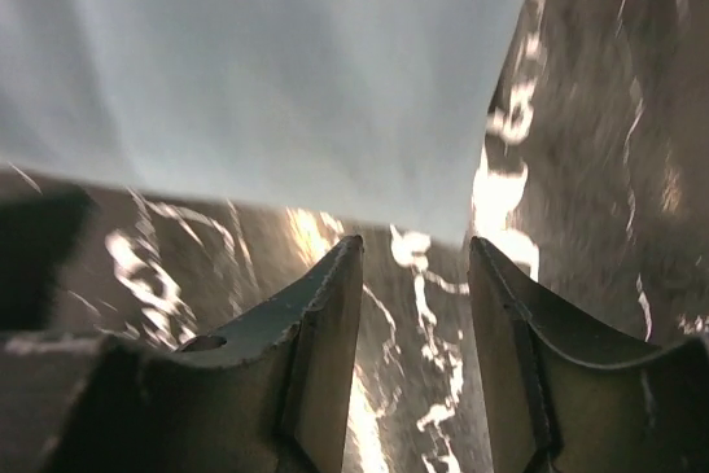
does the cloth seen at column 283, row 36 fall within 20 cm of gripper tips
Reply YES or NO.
YES
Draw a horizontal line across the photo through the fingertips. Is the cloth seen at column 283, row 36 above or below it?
above
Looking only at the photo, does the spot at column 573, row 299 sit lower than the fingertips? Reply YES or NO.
YES
